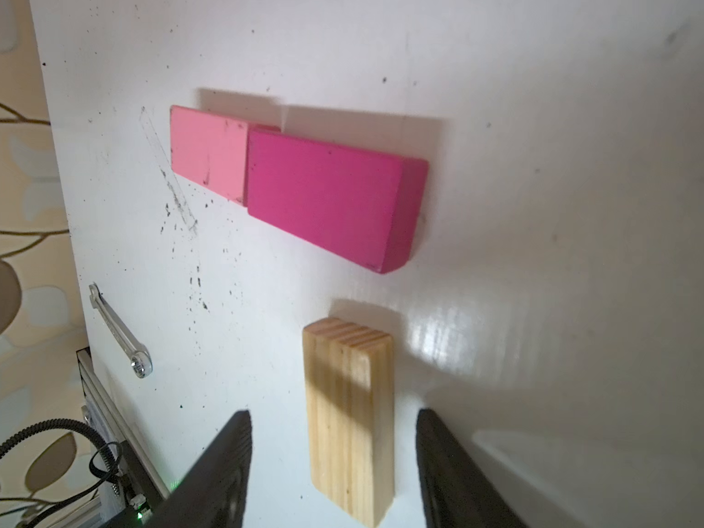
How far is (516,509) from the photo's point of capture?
0.087 m

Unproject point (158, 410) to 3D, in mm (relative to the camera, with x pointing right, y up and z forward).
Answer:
(-161, -113, 248)

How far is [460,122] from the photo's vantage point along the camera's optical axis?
2.93 inches

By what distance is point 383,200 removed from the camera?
75mm

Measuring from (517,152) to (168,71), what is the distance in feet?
0.546

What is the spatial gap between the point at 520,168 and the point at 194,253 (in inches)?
6.21

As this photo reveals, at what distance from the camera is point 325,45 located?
0.091 meters

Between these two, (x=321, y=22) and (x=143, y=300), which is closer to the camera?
(x=321, y=22)

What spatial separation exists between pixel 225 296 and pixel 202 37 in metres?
0.110

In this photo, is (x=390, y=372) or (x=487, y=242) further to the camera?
(x=390, y=372)

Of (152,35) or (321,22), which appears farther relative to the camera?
(152,35)

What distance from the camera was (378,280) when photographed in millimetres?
98

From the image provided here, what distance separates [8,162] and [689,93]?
0.612 metres

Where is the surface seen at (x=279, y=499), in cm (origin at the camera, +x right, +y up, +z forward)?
(-3.7, -11.0, 15.6)

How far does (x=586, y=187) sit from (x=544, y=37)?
29 millimetres

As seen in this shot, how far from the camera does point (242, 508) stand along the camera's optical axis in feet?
0.297

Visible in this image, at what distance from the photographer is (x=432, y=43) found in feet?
0.244

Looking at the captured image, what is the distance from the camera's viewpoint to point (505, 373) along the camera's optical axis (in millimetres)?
82

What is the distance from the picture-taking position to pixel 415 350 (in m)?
0.096

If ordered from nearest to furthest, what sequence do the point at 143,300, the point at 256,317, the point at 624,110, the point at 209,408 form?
the point at 624,110 → the point at 256,317 → the point at 209,408 → the point at 143,300

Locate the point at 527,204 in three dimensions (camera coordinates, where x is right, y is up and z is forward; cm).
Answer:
(3.8, 1.2, 7.1)

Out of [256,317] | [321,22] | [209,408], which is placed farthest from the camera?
[209,408]

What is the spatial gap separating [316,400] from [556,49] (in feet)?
0.360
